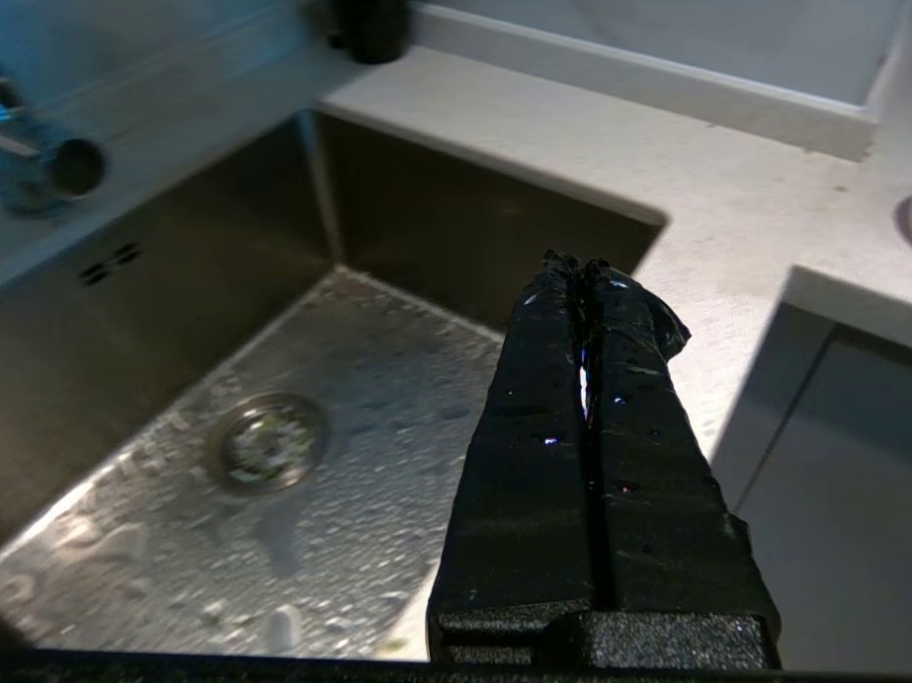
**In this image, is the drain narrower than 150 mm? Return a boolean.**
True

